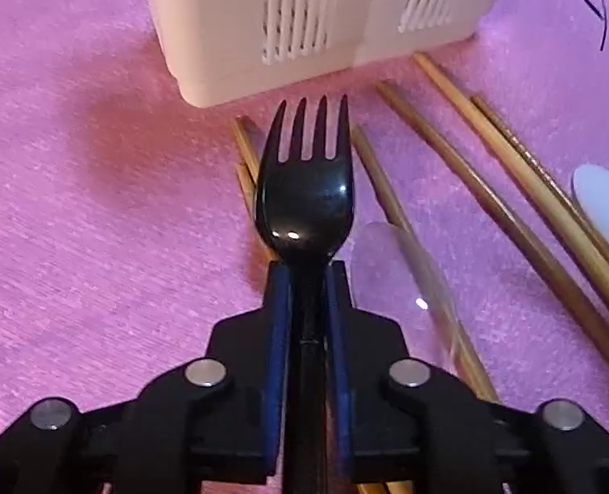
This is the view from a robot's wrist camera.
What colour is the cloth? Pinkish purple
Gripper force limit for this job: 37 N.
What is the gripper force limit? 37 N
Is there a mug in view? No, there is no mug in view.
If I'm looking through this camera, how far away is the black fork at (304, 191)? 136 mm.
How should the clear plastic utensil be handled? Gently, to avoid cracking it
